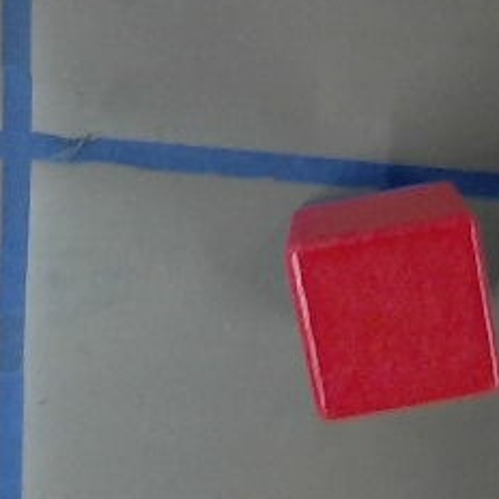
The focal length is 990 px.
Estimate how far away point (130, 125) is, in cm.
34.2
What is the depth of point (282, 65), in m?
0.338
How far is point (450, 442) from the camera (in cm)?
36.8
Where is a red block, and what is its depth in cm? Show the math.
Location: (383, 267)
Edge pixels: (298, 316), (486, 283)
Size in the image = sqrt((486 - 298)**2 + (316 - 283)**2) = 191 px
True size ~ 5.1 cm
Distance from the camera = focal length * true size / size in the image = 990 * 5.1 / 191 = 26.4 cm
